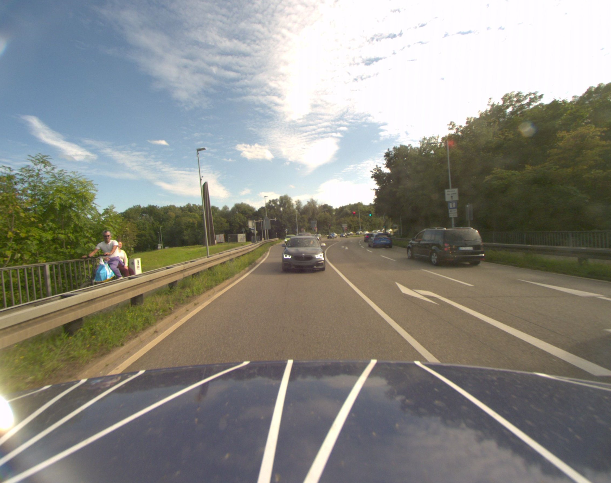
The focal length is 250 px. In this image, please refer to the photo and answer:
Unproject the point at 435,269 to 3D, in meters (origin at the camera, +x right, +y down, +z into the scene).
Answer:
(5.35, 1.15, 10.59)

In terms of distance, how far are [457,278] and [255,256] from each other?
368 inches

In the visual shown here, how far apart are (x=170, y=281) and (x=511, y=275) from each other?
10565 millimetres

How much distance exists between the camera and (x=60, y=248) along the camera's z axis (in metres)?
6.78

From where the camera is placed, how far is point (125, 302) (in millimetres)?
3855

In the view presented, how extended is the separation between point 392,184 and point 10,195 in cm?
3349

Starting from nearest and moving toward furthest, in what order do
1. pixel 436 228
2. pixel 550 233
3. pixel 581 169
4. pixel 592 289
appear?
1. pixel 592 289
2. pixel 581 169
3. pixel 550 233
4. pixel 436 228

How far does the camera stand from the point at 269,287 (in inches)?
303

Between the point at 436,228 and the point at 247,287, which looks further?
the point at 436,228

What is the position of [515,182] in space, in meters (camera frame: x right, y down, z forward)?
(11.69, -3.32, 14.45)

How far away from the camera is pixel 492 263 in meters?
9.63

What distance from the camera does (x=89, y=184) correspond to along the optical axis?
21.6ft

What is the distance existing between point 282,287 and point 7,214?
7525 millimetres

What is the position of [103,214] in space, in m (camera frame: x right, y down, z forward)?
(-6.19, -0.84, 7.17)

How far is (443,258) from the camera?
1026 centimetres

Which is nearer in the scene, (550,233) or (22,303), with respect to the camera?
(22,303)

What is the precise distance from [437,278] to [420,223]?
28.9 metres

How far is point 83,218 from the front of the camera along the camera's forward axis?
21.4 feet

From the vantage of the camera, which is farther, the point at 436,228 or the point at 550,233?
the point at 436,228

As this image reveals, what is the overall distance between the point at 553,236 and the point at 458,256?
8598mm

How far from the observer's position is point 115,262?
6.08 meters

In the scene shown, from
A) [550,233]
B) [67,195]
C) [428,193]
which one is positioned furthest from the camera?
[428,193]

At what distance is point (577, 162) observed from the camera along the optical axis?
13.1 metres
